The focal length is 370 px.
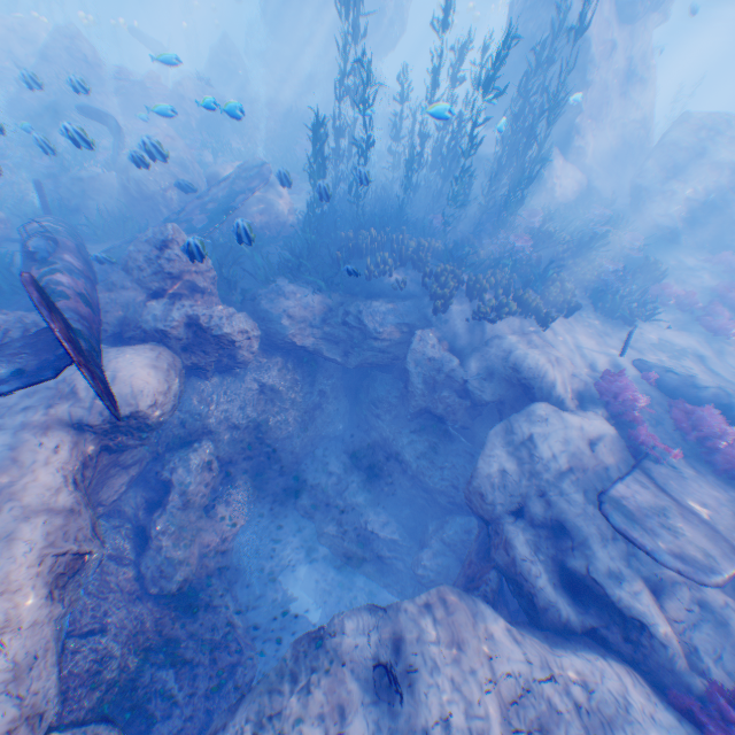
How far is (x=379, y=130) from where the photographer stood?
2947cm

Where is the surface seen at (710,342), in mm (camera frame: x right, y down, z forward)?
(11536, -831, 12367)

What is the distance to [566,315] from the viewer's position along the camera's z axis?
1205cm

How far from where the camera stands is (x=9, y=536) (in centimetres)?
479

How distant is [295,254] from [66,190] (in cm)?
968

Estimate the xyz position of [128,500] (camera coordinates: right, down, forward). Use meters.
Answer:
(-5.27, 2.92, 8.09)

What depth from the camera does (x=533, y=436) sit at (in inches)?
326

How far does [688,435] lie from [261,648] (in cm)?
1420

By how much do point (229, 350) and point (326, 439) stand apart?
514 centimetres

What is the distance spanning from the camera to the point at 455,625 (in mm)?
5730

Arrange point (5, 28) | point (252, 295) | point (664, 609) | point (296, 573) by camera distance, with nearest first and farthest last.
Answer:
1. point (664, 609)
2. point (252, 295)
3. point (296, 573)
4. point (5, 28)

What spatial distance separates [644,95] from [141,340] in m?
26.1

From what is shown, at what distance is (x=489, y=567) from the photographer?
7332 mm

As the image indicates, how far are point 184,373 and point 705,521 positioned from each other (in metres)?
10.4

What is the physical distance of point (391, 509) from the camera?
1259cm

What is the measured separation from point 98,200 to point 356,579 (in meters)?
18.4

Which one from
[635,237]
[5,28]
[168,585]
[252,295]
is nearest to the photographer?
[168,585]

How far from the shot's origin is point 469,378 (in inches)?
400

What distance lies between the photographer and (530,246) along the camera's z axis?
45.5ft

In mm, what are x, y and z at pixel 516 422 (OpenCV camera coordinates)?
(3462, 1270, 8555)

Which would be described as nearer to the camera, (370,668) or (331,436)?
(370,668)

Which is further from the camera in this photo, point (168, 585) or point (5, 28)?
point (5, 28)
